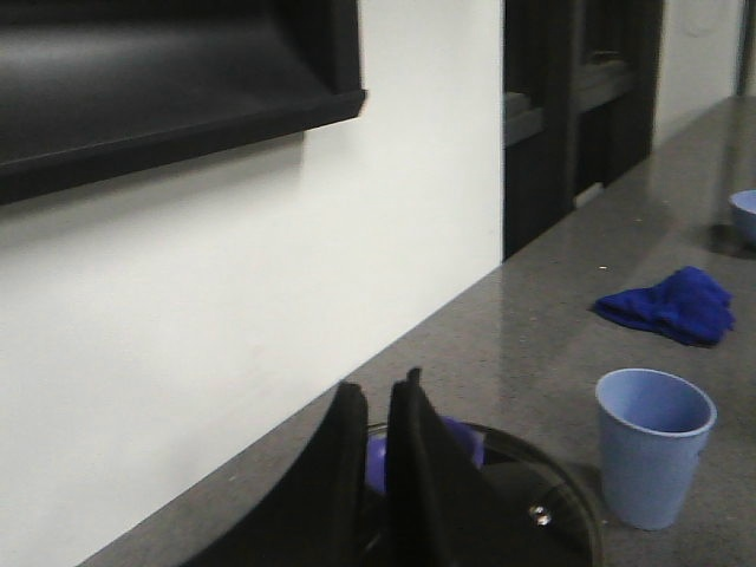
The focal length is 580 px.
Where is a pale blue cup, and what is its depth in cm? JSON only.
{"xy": [653, 447], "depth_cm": 42.2}
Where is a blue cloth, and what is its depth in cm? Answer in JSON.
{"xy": [669, 306], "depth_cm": 73.7}
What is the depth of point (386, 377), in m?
0.67
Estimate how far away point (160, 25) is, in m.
0.38
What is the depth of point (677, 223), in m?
1.05
